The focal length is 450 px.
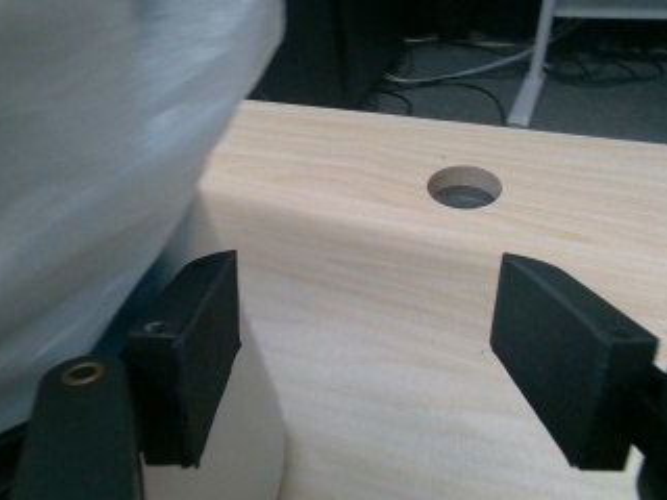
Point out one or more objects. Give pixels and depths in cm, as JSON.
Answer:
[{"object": "blurred bag", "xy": [38, 176], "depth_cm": 6.7}]

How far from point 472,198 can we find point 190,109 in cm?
26.3

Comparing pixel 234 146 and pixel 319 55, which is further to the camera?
pixel 319 55

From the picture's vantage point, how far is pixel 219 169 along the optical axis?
14.54 inches

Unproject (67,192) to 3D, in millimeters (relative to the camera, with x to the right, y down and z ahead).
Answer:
(-42, -9, 70)

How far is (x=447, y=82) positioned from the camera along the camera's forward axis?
192.3 centimetres

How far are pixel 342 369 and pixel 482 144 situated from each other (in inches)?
8.62

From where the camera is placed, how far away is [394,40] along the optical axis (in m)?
1.960

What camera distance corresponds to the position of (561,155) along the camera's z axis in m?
0.331

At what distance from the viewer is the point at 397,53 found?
202.0cm

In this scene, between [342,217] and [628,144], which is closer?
[342,217]

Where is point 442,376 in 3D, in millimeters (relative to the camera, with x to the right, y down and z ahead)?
(52, 60, 217)

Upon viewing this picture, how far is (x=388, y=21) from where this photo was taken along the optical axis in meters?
1.833

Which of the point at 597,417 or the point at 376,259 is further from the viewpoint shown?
the point at 376,259

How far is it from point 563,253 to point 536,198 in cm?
5.0

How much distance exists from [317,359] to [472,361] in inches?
2.99

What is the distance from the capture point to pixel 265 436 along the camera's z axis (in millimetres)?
178

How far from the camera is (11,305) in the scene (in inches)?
2.58
